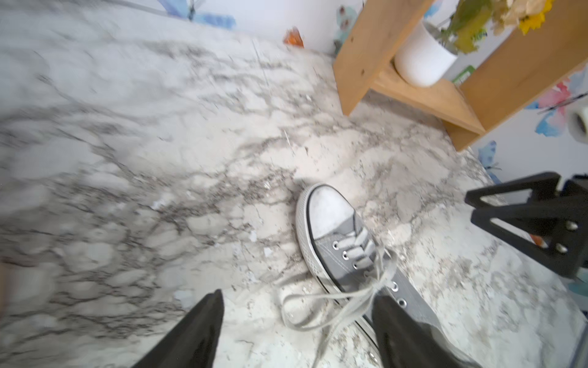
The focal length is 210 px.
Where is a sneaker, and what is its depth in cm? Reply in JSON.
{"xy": [352, 265], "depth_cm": 22.9}
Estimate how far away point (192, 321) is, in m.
0.076
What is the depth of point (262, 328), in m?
0.202
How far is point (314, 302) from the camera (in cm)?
23.3
